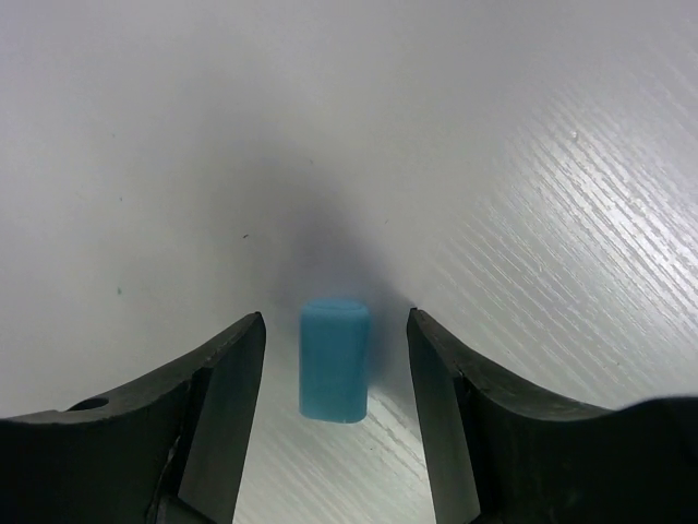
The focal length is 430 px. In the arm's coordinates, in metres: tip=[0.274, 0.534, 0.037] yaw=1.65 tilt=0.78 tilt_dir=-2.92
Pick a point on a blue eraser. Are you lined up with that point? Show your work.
Blue eraser: pixel (335, 324)
Going straight down, the gripper lands at: (336, 320)
Gap right in the image ≈ 0.000 m
Gap up in the image ≈ -0.001 m
Image right, in the arm's axes = (cos(yaw), sin(yaw)) = (cos(1.65), sin(1.65)) = (-0.079, 0.997)
Image up, in the arm's axes = (-sin(yaw), cos(yaw)) = (-0.997, -0.079)
Move = gap right · image right + gap up · image up = 0.000 · (-0.079, 0.997) + (-0.001) · (-0.997, -0.079) = (0.001, 0.000) m
Goal = tip + move = (0.274, 0.534) + (0.001, 0.000) = (0.275, 0.534) m
Length of the move = √(0.001² + 0.000²) = 0.001 m
Lined up (within 0.02 m)? 0.001 < 0.02, so yes
